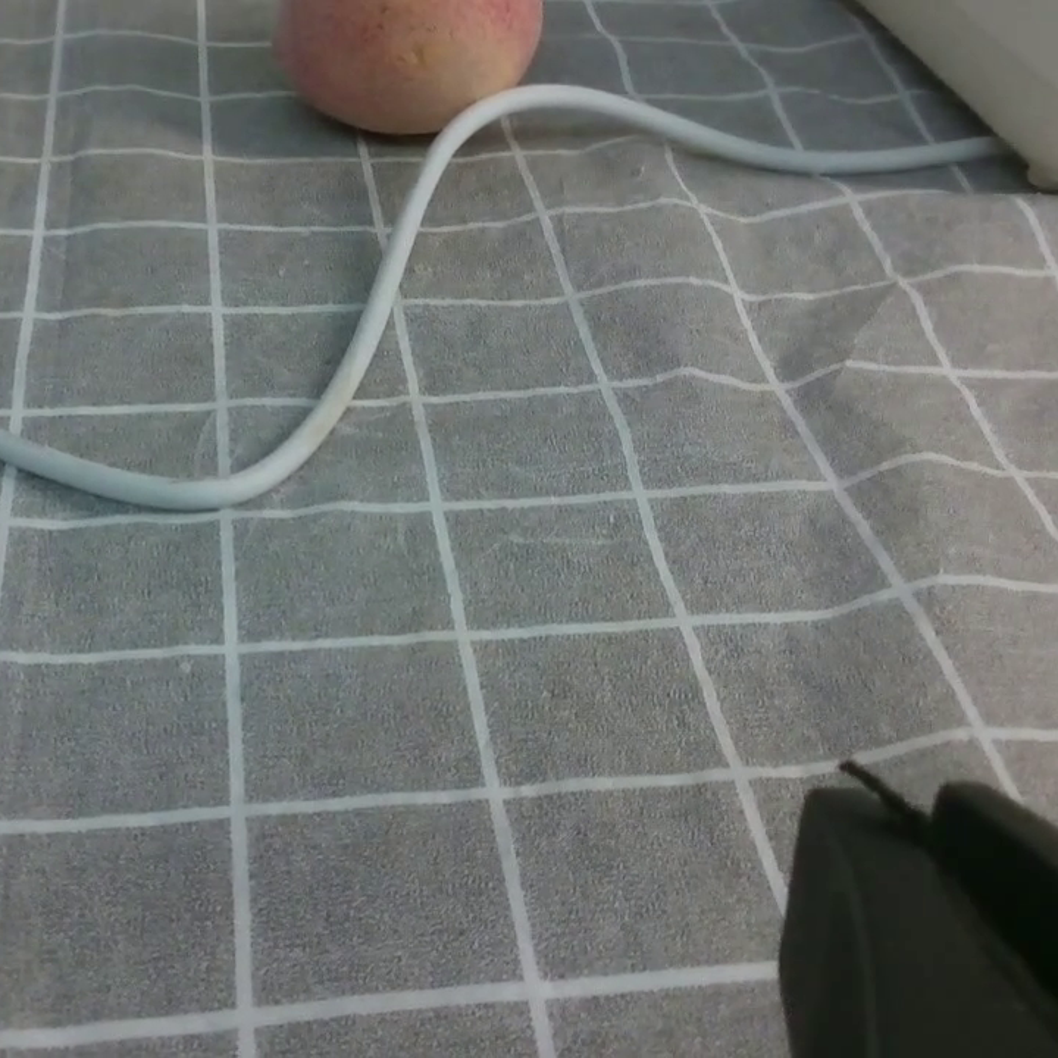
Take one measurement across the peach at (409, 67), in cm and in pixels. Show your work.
True size ≈ 7.3 cm
Endpoints: (281, 67), (526, 67)
Apparent size = 526 - 281 = 245 px
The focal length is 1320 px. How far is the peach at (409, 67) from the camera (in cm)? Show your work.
Distance from the camera = focal length × true size / apparent size = 1320 × 7.3 / 245 = 39.3 cm
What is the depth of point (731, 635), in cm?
28.4
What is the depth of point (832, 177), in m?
0.411
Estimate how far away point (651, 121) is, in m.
0.413
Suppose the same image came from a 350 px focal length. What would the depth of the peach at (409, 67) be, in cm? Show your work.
Distance from the camera = focal length × true size / apparent size = 350 × 7.3 / 245 = 10.4 cm
